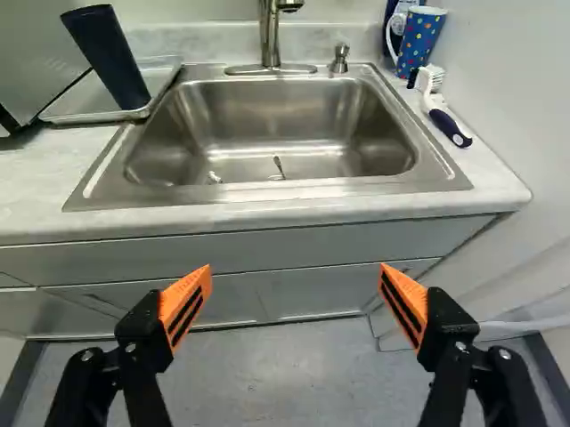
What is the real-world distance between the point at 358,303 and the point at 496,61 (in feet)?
2.533

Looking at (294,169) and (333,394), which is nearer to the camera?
(294,169)

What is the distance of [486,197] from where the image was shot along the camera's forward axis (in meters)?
0.329

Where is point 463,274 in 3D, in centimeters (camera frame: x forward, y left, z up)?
(47.5, -38.5, -11.7)

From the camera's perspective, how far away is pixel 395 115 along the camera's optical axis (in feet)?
1.541

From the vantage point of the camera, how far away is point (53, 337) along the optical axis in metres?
0.865

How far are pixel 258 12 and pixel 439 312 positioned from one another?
2.588 feet

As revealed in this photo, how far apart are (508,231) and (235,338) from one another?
1.006m

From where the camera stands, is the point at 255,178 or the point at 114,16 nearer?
the point at 114,16

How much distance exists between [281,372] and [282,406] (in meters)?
0.111

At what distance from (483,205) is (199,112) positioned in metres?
0.672

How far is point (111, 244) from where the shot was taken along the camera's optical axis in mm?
318

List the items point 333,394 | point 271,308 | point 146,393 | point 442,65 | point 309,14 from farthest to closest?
point 333,394 > point 271,308 > point 309,14 > point 442,65 > point 146,393

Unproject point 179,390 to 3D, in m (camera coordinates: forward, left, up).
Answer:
(0.843, 0.456, -0.673)

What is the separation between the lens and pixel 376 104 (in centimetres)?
54.2

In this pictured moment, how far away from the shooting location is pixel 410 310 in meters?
0.130

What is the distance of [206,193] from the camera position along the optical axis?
12.91 inches

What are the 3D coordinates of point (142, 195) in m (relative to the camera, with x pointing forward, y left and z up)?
(0.325, 0.230, 0.042)

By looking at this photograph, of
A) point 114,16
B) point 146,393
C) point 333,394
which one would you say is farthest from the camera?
point 333,394

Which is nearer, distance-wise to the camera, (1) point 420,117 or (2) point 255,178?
(1) point 420,117

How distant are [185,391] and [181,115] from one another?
101.1 cm

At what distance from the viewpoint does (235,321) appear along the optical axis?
0.891 m

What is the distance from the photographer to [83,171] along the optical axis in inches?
14.04
